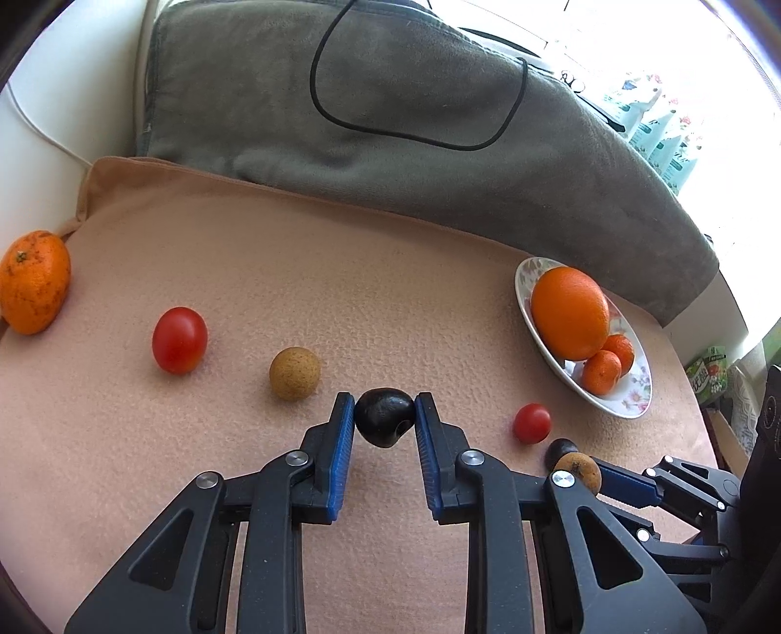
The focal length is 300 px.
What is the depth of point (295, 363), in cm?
13.5
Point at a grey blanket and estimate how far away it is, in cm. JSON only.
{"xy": [388, 142], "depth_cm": 21.3}
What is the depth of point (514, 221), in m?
0.255
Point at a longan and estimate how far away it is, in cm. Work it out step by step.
Location: (294, 373)
Endpoints: (293, 402), (296, 346)
Apparent size = sqrt((296 - 293)^2 + (402 - 346)^2) = 56 px
Physical size ≈ 2.7 cm
Distance = focal length * physical size / apparent size = 300 * 2.7 / 56 = 14.5 cm
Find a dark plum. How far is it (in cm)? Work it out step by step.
Location: (384, 422)
Endpoints: (362, 436), (405, 392)
Apparent size = sqrt((405 - 362)^2 + (436 - 392)^2) = 62 px
Physical size ≈ 2.4 cm
Distance = focal length * physical size / apparent size = 300 * 2.4 / 62 = 11.6 cm
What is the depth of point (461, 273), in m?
0.251
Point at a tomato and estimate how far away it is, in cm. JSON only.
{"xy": [179, 339], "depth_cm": 11.6}
